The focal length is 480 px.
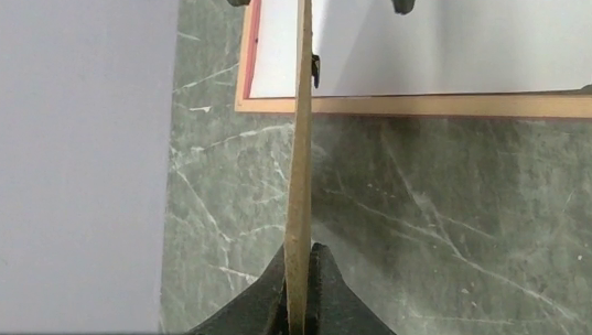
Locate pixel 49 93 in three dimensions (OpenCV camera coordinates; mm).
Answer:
(-315, -95, 636)

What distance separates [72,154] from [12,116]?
0.083m

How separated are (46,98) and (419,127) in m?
0.473

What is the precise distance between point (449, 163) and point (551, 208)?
9.9cm

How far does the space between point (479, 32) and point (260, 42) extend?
0.292 metres

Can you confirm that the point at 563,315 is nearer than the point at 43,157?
Yes

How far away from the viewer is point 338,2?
545mm

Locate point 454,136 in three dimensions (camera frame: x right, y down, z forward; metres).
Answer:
(0.148, -0.029, 0.436)

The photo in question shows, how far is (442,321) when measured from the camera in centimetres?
42.9

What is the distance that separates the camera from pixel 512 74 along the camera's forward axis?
0.403 meters

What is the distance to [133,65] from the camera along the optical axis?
721mm

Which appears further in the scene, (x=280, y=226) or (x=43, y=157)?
(x=43, y=157)

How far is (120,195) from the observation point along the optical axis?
0.707 metres

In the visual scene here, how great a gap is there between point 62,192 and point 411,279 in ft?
1.540

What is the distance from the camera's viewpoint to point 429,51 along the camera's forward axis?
0.461m

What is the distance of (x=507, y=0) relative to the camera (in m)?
0.411

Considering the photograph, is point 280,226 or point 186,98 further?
point 186,98

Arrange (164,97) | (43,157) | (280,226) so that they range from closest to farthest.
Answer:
(280,226) < (43,157) < (164,97)

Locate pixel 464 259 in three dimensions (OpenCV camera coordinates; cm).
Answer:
(15.4, 8.4, 41.9)

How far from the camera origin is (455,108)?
42.3 cm

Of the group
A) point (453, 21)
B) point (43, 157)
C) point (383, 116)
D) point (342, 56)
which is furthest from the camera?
point (43, 157)

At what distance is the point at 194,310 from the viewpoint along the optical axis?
68.7cm

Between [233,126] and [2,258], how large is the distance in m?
0.325
